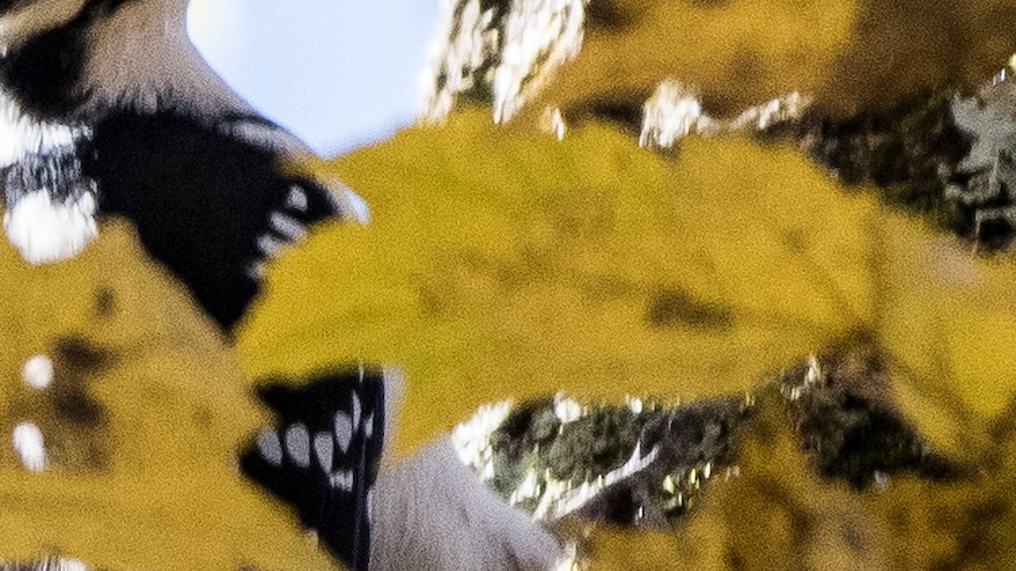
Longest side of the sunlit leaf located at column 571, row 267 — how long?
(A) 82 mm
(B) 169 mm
(A) 82 mm
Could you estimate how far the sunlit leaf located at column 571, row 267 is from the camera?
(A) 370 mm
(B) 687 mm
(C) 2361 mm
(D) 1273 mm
(A) 370 mm
